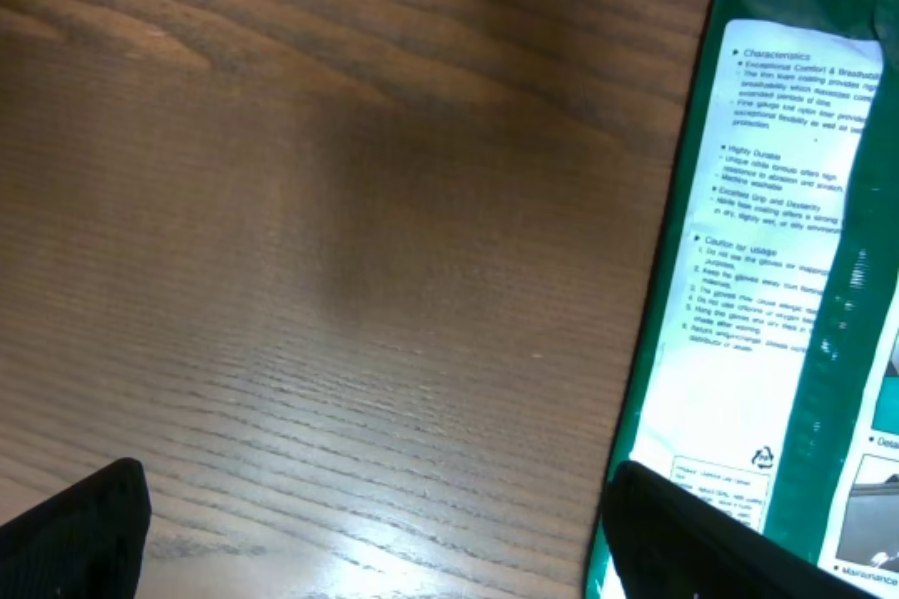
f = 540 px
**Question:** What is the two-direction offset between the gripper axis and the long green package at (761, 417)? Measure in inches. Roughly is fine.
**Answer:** Move the gripper 5 in right and 2 in down.

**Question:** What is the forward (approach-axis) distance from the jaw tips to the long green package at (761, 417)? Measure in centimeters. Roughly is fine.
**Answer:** Roughly 8 cm ahead of the tips.

